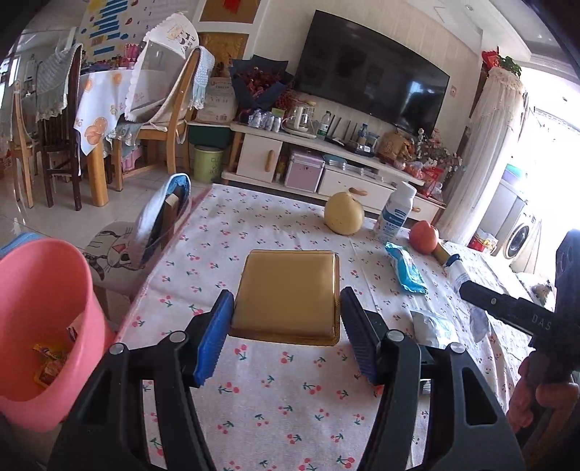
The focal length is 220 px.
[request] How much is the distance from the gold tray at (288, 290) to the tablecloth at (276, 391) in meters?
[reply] About 0.124 metres
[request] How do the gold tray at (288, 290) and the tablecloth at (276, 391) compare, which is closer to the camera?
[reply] The gold tray
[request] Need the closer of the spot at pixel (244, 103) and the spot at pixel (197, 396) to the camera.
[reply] The spot at pixel (197, 396)
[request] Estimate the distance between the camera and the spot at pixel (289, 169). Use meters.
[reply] About 1.343 metres
